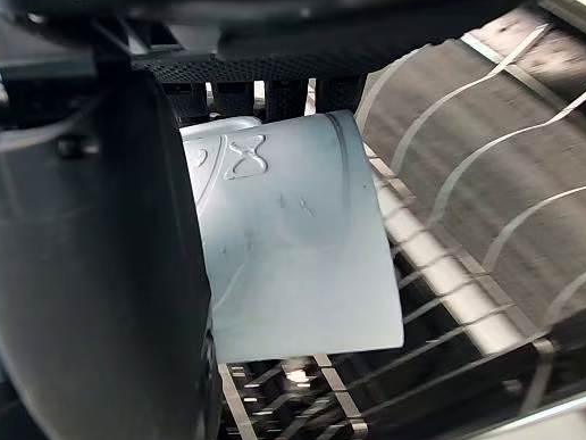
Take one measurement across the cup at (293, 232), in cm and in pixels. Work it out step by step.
Actual size: about 6.5 cm
Edge pixels: (276, 122), (312, 354)
Apparent size = sqrt((312 - 276)^2 + (354 - 122)^2) = 235 px
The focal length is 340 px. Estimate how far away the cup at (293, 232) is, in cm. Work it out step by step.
Distance from the camera = focal length * actual size / apparent size = 340 * 6.5 / 235 = 9.4 cm
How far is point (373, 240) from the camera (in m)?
0.091
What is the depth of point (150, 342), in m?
0.060
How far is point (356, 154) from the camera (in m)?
0.097
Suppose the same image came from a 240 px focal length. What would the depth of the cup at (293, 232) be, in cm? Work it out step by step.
Distance from the camera = focal length * actual size / apparent size = 240 * 6.5 / 235 = 6.6 cm
